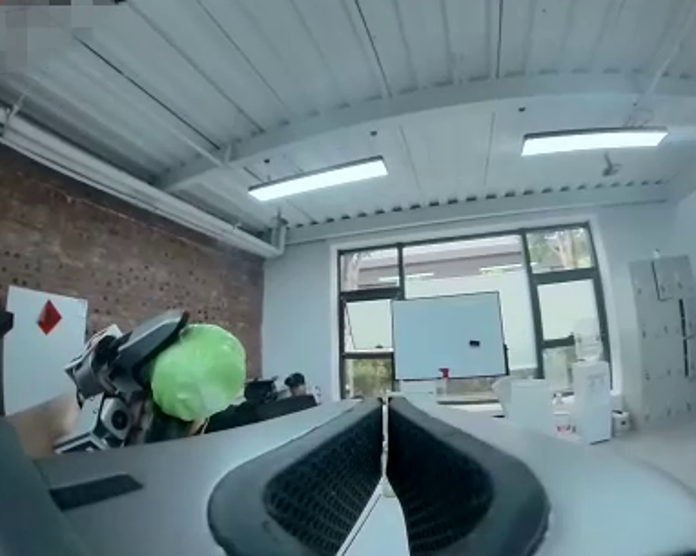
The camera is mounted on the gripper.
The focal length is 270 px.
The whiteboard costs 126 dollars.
Need depth of the vegetable seen at (199,369) from the camera. [cm] No need to be exact. Spell it out. twenty-three centimetres
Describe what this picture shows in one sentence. A wide-angle view from a gripper with two dark ridged fingers shows a round green object beside another gripper-like device, in a room with a brick wall, a whiteboard and large windows.
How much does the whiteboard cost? 126 dollars
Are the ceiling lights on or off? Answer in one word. On
For point (305,361) and point (177,330), how much farther from the camera is the first? [cm] No need to be exact. Spell it out. three hundred forty-six centimetres
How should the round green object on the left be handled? Grip it gently around its sides so it isn't squashed or dropped.
